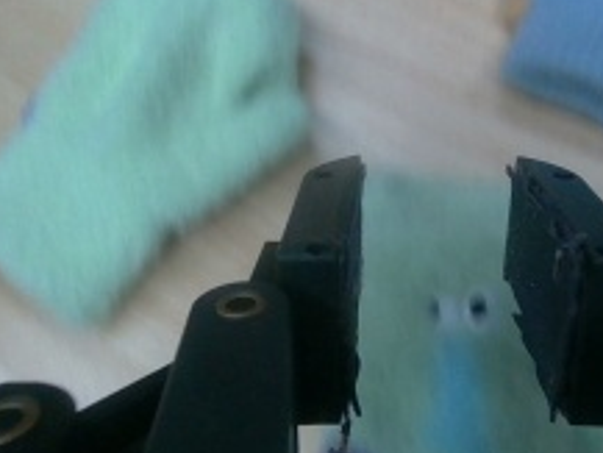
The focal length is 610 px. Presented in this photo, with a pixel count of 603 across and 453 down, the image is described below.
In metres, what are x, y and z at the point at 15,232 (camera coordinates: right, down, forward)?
(-0.075, 0.001, 0.171)

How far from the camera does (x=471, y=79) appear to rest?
7.23 inches

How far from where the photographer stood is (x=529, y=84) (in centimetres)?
16.5

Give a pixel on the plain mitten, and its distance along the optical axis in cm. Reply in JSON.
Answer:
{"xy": [151, 112], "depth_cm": 17.6}

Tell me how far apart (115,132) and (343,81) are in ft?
0.229

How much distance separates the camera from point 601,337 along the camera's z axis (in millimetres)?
71

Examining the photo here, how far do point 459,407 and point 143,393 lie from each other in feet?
0.321

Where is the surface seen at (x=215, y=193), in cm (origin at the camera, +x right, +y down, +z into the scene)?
(-2.3, -0.9, 17.1)

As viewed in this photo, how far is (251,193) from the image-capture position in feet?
0.604

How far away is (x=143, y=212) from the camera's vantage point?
6.62 inches

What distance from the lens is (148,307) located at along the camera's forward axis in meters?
0.178

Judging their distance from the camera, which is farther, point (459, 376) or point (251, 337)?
point (459, 376)

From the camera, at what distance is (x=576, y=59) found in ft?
0.525

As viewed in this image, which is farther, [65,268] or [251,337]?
[65,268]

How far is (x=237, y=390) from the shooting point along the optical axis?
0.189ft

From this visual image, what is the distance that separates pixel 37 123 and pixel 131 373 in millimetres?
76

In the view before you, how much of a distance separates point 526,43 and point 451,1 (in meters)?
0.038

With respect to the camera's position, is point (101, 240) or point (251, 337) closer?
point (251, 337)
